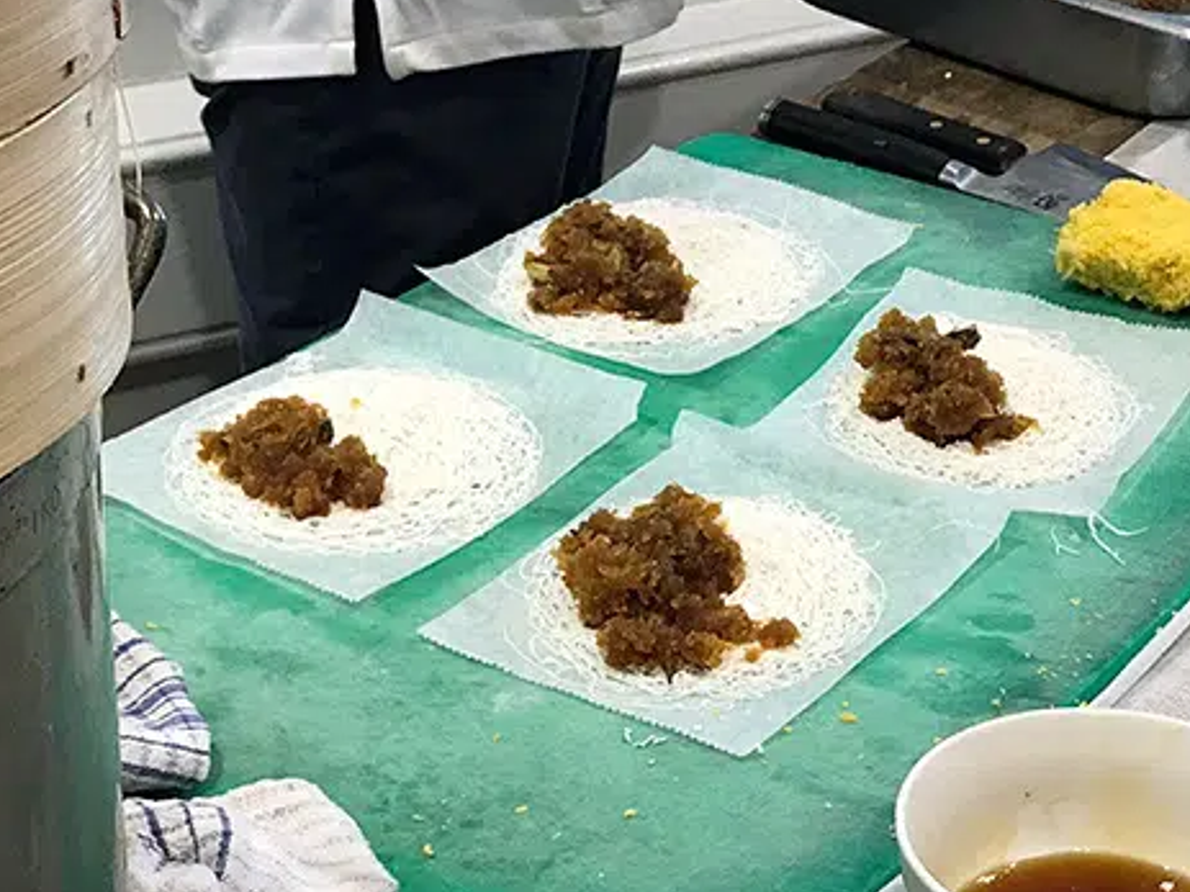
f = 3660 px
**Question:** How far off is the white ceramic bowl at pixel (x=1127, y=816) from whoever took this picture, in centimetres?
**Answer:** 143.0 cm.

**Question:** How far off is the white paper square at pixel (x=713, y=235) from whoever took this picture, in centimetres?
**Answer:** 192.6 cm.

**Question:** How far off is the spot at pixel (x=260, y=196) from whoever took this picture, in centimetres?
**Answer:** 205.6 cm.

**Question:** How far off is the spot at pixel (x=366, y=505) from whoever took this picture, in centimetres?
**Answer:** 169.1 cm.

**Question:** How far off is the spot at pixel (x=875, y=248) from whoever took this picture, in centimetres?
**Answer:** 193.3 cm.

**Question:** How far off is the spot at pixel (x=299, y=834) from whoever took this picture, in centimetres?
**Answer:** 145.4 cm.

